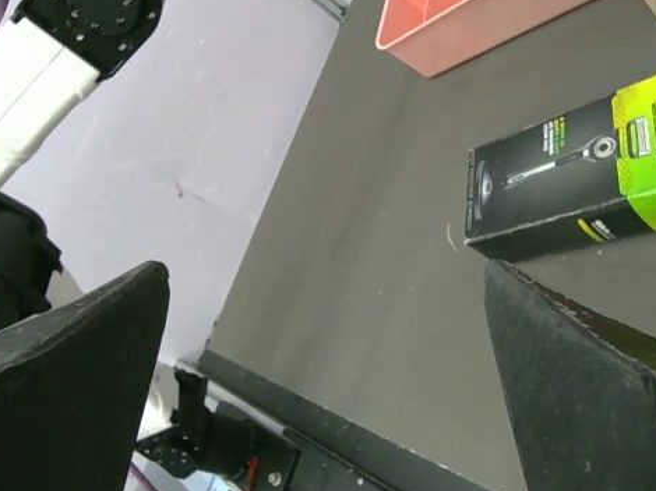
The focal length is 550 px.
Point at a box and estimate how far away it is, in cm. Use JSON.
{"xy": [620, 166], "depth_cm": 38.4}
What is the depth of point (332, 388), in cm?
58.9
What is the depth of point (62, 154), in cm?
82.4
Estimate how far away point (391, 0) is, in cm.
71.4
